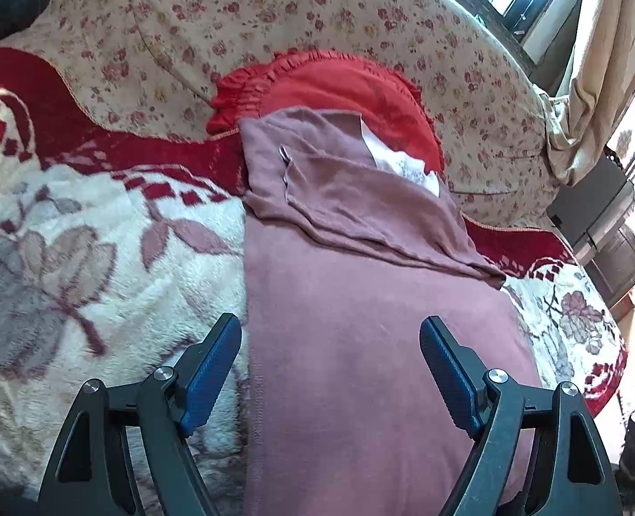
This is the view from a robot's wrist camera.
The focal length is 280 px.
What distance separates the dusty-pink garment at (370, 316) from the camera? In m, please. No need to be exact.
It's roughly 0.20 m from the lens.
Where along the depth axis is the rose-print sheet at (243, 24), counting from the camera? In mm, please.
Around 343 mm.
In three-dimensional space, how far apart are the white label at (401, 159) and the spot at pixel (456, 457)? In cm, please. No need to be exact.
I'd say 35 cm.
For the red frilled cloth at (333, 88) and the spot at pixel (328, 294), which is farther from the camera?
Looks like the red frilled cloth at (333, 88).
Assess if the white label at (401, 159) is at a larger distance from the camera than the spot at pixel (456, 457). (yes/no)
Yes
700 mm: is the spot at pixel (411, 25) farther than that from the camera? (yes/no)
No
